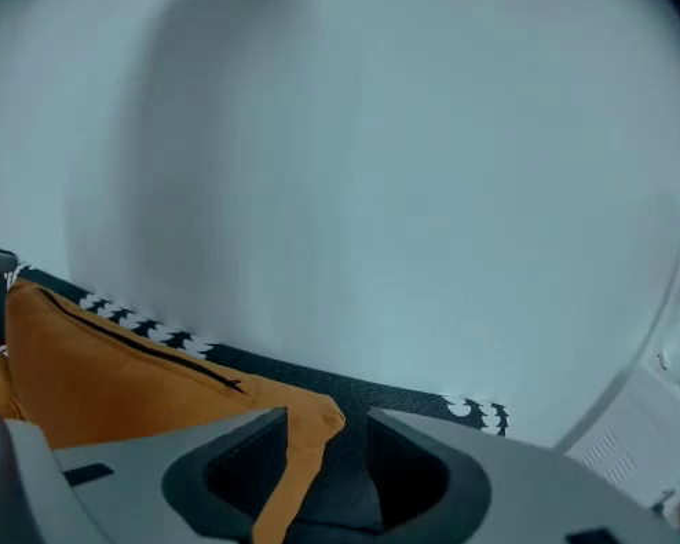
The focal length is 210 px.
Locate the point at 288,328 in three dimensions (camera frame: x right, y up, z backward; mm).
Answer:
(-60, -65, -229)

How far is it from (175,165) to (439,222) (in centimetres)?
28.5

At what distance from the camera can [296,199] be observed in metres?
0.197

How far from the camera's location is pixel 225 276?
0.705 ft

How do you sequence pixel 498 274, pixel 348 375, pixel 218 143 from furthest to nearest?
1. pixel 348 375
2. pixel 498 274
3. pixel 218 143

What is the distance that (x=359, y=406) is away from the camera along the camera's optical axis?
21.9cm

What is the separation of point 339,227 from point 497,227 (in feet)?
0.550

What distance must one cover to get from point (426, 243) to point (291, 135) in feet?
0.542

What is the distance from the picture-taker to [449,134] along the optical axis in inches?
6.93

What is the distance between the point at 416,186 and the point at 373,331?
157 millimetres

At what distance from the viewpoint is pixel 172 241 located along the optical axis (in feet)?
0.672

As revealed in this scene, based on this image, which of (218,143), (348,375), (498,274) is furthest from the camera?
(348,375)

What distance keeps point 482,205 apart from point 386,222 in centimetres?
10.3

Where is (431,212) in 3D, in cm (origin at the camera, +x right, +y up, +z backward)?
(8.9, 5.9, -19.7)

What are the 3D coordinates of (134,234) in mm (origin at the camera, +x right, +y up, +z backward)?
(-268, 61, -203)

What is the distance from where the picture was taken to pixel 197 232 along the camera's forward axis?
20.2cm

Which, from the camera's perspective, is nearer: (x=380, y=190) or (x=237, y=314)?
(x=380, y=190)

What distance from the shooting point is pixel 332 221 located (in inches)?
7.94

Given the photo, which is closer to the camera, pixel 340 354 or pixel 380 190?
pixel 380 190

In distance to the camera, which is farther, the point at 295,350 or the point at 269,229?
the point at 295,350

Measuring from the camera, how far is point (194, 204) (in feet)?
0.640

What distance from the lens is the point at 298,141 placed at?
182mm

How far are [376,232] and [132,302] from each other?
36.4cm
